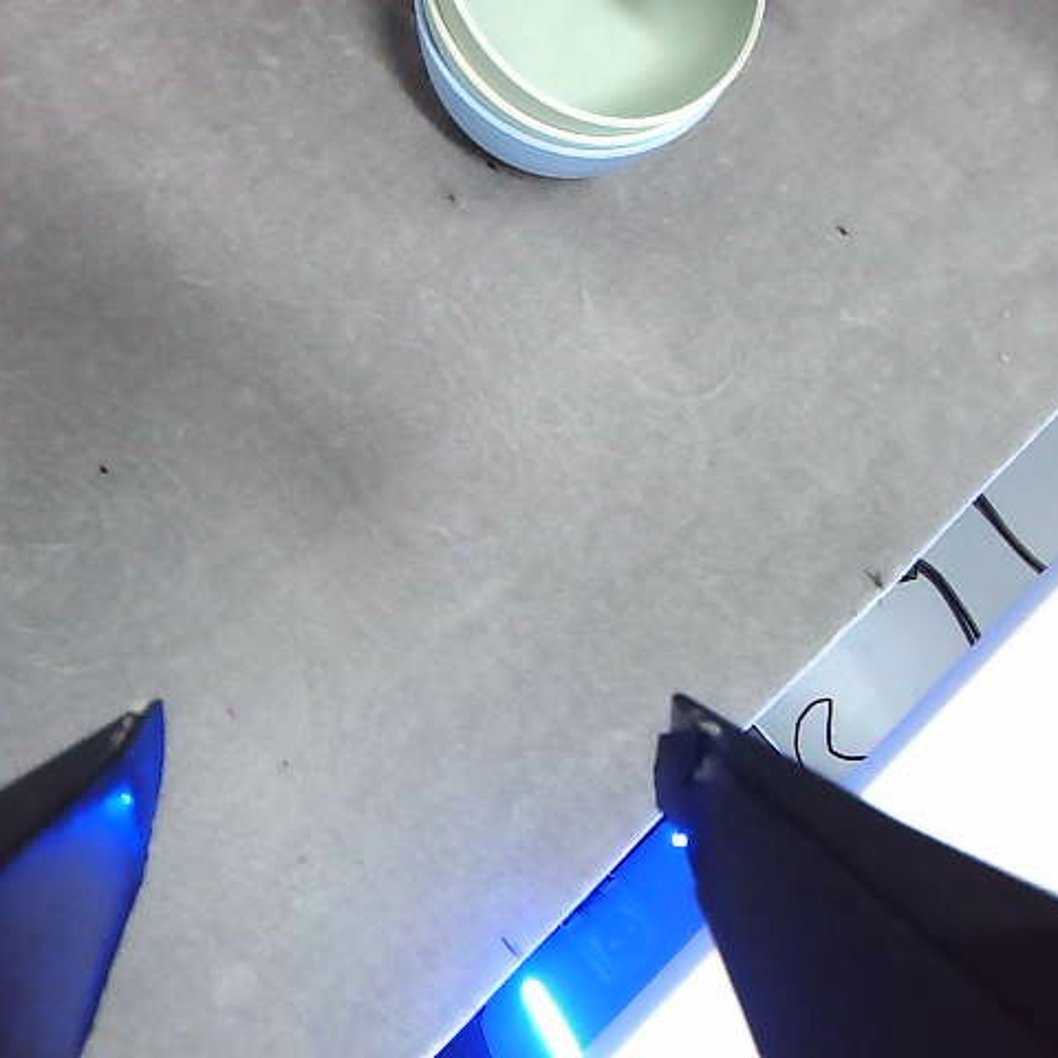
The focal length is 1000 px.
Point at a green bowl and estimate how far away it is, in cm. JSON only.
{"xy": [598, 67], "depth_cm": 45.7}
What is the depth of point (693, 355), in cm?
45.0
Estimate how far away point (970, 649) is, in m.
0.461
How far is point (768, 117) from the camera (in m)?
0.479
